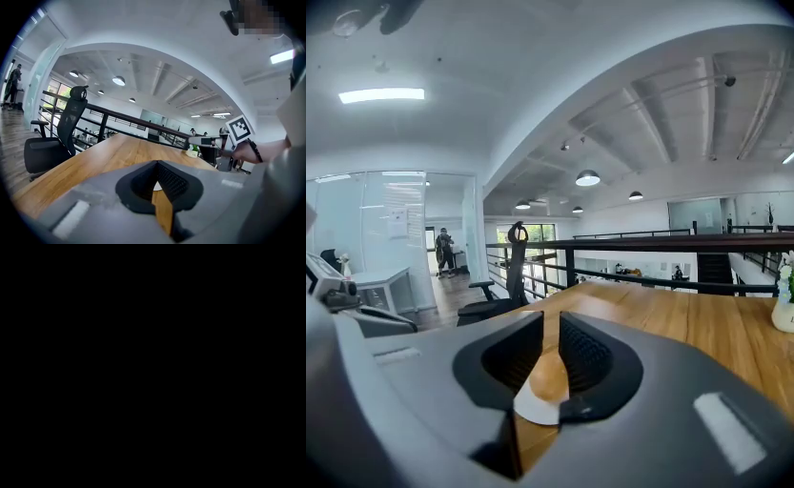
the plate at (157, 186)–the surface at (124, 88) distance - 6.67 m
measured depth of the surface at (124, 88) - 5.50 m
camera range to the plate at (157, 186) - 0.22 m
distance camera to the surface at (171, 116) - 5.98 m
